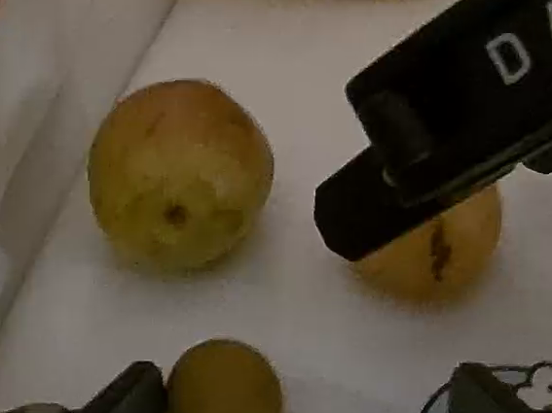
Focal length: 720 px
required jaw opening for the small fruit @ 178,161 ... 5.0 centimetres
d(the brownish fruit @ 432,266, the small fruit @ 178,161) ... 7.0 centimetres
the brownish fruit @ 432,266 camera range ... 18.3 centimetres
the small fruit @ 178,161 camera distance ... 18.0 centimetres
